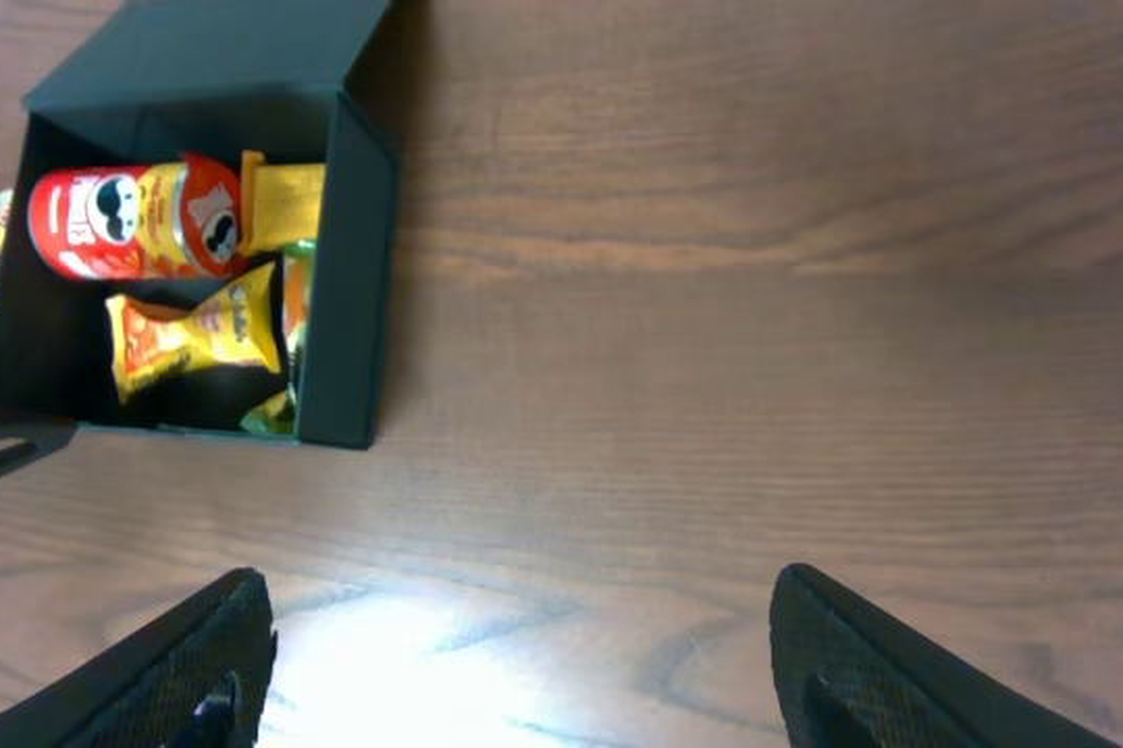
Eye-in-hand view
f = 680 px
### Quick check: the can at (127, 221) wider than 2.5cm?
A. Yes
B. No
A

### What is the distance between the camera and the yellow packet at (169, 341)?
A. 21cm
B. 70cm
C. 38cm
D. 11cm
C

